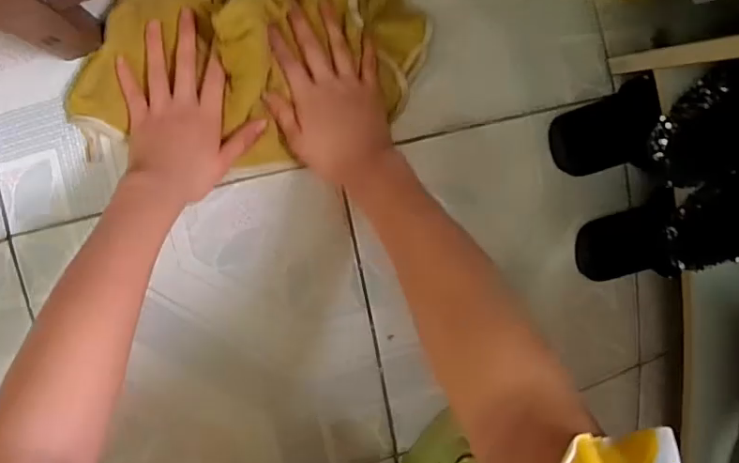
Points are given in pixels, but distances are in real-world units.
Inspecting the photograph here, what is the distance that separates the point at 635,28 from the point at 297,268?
1.425ft

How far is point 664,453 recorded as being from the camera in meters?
0.229

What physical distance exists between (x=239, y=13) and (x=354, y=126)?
5.05 inches

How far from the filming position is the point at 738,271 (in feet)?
1.593

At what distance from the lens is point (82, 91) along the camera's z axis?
1.391ft

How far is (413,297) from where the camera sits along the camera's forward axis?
367 millimetres

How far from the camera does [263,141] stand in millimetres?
465

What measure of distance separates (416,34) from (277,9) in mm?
125

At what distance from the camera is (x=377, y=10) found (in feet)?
1.561

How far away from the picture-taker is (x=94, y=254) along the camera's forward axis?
0.318m

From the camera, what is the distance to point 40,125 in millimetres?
437

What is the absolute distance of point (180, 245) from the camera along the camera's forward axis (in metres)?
0.482

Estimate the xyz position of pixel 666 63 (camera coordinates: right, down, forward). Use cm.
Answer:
(27.4, -14.5, 46.1)

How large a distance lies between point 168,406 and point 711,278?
1.720ft

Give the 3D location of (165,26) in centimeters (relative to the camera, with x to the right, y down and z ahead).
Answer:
(-16.5, -17.1, 43.6)

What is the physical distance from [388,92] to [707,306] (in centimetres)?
36.8

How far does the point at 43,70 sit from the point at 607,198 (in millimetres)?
557

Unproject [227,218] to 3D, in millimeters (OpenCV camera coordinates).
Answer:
(-121, -11, 486)
